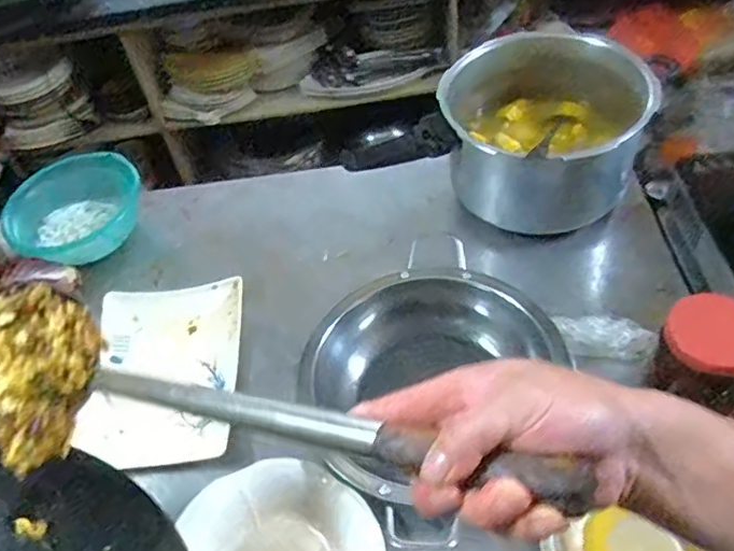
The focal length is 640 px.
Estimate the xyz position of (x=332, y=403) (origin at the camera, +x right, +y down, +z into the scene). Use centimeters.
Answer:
(-3.9, 14.2, 70.6)

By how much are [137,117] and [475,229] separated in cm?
122.9

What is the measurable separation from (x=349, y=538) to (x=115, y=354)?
0.395m

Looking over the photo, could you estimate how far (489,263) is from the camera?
0.861 m

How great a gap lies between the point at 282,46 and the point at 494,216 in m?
1.070

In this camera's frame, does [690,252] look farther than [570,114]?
No

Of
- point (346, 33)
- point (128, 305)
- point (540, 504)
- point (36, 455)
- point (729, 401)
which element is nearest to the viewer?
point (540, 504)

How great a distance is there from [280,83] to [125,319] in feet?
3.641

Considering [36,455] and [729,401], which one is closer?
[36,455]

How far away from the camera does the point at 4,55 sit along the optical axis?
157.5 centimetres

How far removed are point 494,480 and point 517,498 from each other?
13mm

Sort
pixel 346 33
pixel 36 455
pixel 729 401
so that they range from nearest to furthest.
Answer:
pixel 36 455, pixel 729 401, pixel 346 33

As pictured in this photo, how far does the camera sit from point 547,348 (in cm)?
70.4

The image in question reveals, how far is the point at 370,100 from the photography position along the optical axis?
180.1 centimetres

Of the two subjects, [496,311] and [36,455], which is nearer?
[36,455]

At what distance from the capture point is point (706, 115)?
1.845 m

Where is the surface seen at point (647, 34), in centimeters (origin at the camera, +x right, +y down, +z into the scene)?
(76.8, -65.9, 178.8)

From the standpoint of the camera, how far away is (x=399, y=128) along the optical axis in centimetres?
187.7

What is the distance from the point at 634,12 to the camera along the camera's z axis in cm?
172.0

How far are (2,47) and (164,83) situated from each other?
388mm

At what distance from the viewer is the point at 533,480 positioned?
0.277 m

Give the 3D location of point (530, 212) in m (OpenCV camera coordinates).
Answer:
(0.214, -0.083, 0.848)

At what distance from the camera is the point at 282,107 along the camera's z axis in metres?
1.824
